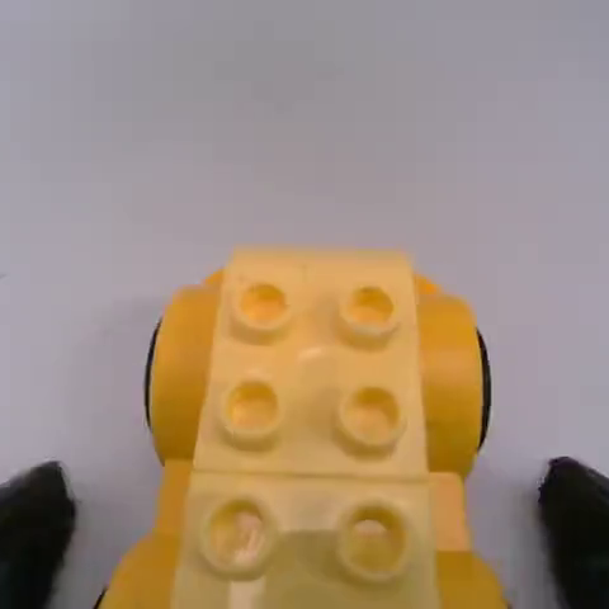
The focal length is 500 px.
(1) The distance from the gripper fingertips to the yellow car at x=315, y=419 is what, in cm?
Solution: 3.0 cm
